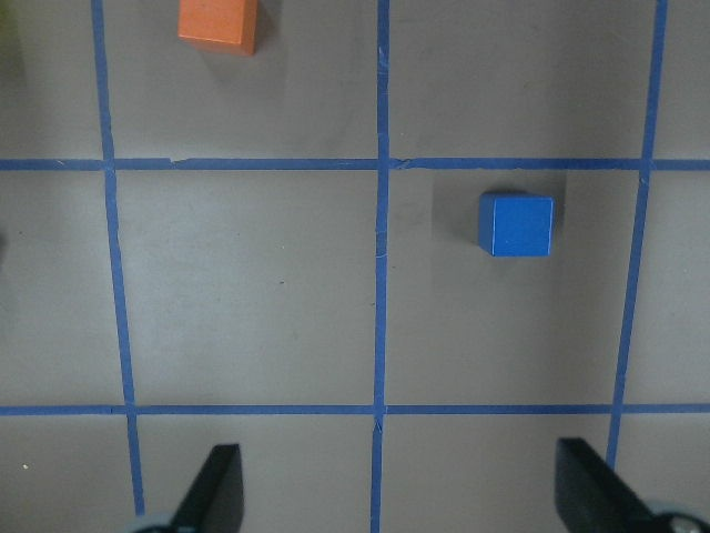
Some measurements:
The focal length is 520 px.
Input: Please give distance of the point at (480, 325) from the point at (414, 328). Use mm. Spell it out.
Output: sixty-four millimetres
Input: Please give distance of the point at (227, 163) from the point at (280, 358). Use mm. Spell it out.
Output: one hundred eighty-nine millimetres
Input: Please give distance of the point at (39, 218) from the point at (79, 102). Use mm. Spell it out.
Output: one hundred eleven millimetres
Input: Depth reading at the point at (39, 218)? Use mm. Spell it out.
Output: four hundred sixty-nine millimetres
